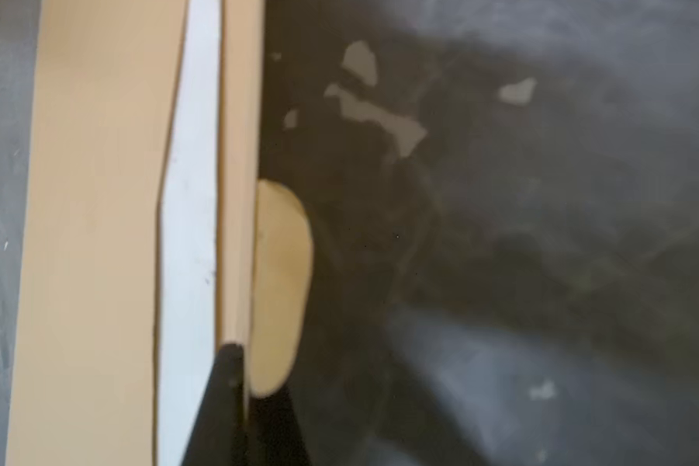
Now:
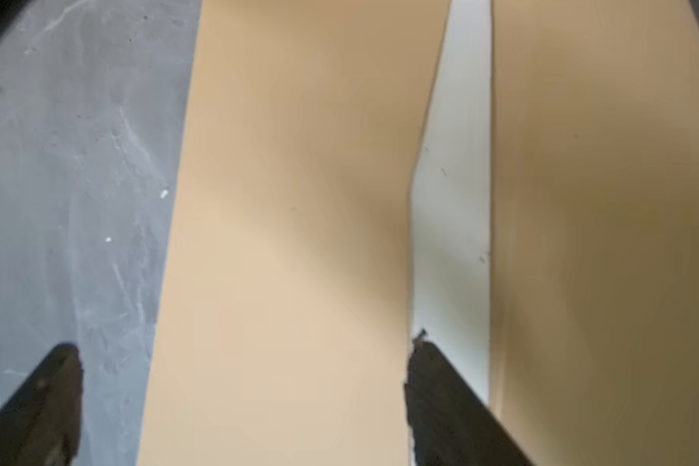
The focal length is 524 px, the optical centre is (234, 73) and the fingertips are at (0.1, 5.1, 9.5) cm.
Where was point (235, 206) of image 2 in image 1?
[58, 254]
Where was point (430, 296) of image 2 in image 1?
[173, 327]
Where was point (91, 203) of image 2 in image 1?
out of view
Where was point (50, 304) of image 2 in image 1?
out of view
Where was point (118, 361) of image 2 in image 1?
out of view
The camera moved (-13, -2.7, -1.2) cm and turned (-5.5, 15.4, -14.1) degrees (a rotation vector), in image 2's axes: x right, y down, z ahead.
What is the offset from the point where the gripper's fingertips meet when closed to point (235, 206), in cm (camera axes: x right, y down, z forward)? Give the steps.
In image 1: (58, 254)
Lens distortion: small
With the camera's turn undone = (58, 254) rotated by (5.5, -15.4, 14.1) degrees = (-150, 150)
Disparity in x = -150 - 235 = -385 px
Pixels from centre = -150 - 234 = -384 px
Depth = (focal length * move right - pixels from centre * move ahead) / disparity = (524 * (-13) - (-384) * (-1.2)) / (-385) = (-6812 - 460.8) / (-385) = -7272.8 / (-385) = 18.9 cm
Right of the camera: about 0.0 cm
Down from the camera: about 4.4 cm
From the fingertips = (right, down, depth) - fingertips = (0.0, 4.4, 18.9) - (0.1, 5.1, 9.5) = (-0.1, -0.7, 9.4) cm
If I closed now, would that point be between the fingertips? no
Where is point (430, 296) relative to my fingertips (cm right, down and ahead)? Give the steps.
In image 1: (173, 327)
Lens distortion: small
With the camera's turn undone = (173, 327) rotated by (5.5, -15.4, 14.1) degrees = (-30, 245)
Disparity in x = -30 - 430 = -460 px
Pixels from centre = -30 - 234 = -264 px
Depth = (focal length * move right - pixels from centre * move ahead) / disparity = (524 * (-13) - (-264) * (-1.2)) / (-460) = (-6812 - 316.8) / (-460) = -7128.8 / (-460) = 15.5 cm
Right of the camera: about 5.8 cm
Down from the camera: about 6.1 cm
From the fingertips = (right, down, depth) - fingertips = (5.8, 6.1, 15.5) - (0.1, 5.1, 9.5) = (5.7, 1.0, 6.0) cm
If I closed now, would that point be between the fingertips? no
